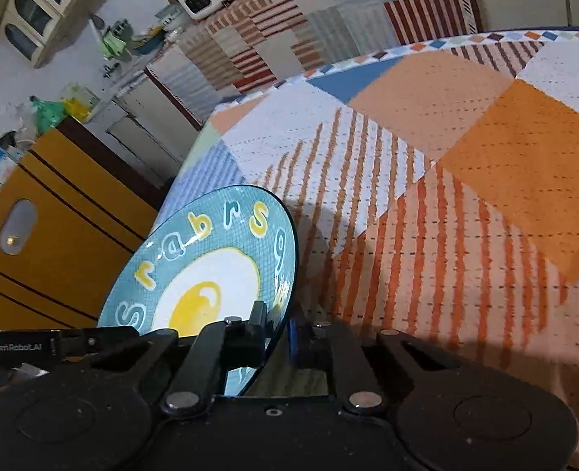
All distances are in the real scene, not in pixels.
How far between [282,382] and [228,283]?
0.07m

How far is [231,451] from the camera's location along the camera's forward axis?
0.04 meters

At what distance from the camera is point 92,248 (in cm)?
44.1

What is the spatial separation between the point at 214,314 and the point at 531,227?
8.00 inches

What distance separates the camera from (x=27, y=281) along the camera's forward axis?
0.36m

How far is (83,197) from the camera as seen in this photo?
0.42 metres

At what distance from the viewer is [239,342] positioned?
9.4 cm

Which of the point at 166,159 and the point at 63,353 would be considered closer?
the point at 63,353

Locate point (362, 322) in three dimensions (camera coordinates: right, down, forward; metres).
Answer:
(0.041, 0.049, 0.167)

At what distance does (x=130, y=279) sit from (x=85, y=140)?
32.5cm

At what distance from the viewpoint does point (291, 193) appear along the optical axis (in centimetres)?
24.9

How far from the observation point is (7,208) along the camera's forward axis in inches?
13.30

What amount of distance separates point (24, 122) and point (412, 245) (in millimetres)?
2320

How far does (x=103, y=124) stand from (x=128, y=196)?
1.60 meters

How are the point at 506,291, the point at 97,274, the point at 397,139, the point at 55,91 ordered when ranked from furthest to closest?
the point at 55,91, the point at 97,274, the point at 397,139, the point at 506,291

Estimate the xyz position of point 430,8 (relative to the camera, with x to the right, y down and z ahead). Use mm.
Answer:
(448, -701, 695)

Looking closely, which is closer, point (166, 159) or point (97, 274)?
point (97, 274)

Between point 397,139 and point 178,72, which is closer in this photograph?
point 397,139

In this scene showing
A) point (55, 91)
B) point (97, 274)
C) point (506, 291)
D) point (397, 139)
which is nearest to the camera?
point (506, 291)

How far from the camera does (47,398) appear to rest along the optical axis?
4.4cm

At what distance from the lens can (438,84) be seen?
224mm

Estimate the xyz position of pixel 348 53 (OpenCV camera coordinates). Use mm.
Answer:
(216, -642, 945)

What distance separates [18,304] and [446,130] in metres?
0.58
